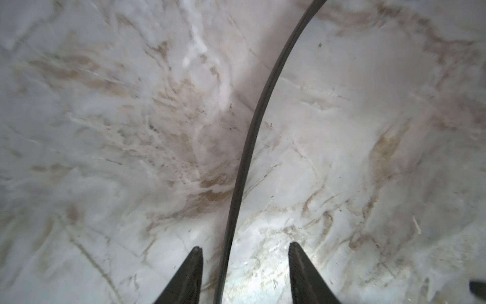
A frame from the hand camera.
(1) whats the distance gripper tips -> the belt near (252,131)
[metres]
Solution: 0.083
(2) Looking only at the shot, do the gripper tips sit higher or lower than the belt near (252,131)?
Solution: lower
